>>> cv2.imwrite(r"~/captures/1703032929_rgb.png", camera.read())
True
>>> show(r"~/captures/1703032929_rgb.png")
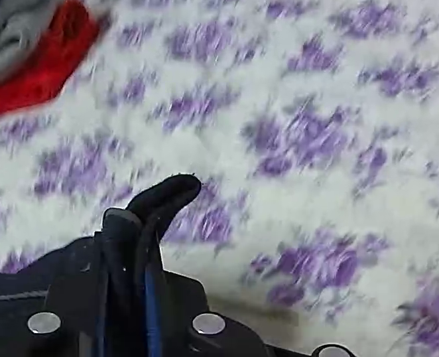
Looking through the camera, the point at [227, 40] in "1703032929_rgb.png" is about 34.1 centimeters away.
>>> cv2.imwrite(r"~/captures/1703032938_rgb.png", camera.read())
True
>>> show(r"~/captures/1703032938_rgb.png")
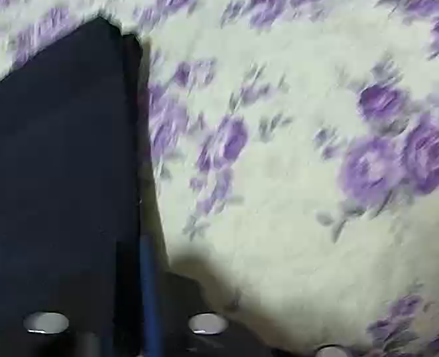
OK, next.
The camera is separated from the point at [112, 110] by 17.4 centimeters.
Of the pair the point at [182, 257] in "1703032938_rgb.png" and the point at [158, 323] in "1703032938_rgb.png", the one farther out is the point at [182, 257] in "1703032938_rgb.png".
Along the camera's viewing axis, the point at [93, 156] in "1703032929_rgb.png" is 27.1 centimeters out.
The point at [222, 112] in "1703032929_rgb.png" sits 27.7 centimeters from the camera.
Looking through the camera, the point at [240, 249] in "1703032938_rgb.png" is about 12.9 centimeters away.
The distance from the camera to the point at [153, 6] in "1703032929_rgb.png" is 42.5 centimeters.
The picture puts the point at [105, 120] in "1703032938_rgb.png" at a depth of 17.2 centimeters.
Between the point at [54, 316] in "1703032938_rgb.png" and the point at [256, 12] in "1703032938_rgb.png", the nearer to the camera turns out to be the point at [54, 316] in "1703032938_rgb.png".
